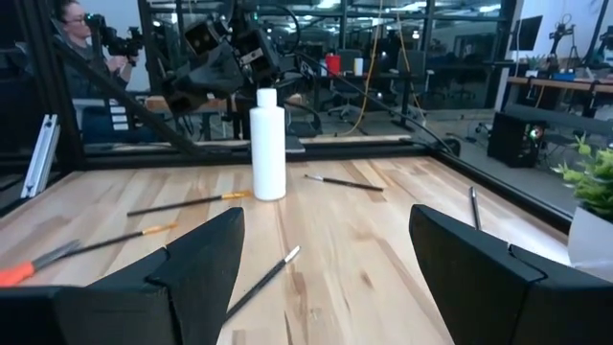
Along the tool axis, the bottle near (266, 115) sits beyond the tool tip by 332 millimetres.
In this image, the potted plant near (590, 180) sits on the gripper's right.
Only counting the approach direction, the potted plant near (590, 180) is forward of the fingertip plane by 170 millimetres.
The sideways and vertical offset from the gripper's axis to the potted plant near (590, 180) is 254 millimetres right and 55 millimetres down.
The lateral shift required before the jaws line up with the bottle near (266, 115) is 65 millimetres left.
